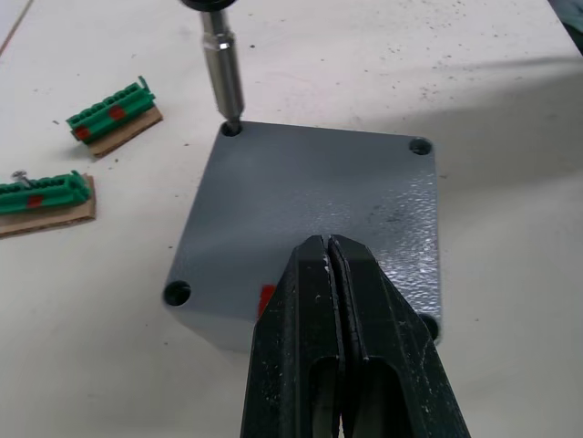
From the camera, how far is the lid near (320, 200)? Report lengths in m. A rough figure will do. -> 0.11 m
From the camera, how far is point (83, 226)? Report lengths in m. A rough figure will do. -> 0.18 m
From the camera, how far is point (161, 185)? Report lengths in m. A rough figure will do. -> 0.19 m
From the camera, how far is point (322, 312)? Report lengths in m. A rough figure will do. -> 0.07 m
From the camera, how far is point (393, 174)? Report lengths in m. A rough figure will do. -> 0.11 m
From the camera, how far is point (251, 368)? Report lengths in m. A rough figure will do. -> 0.06 m
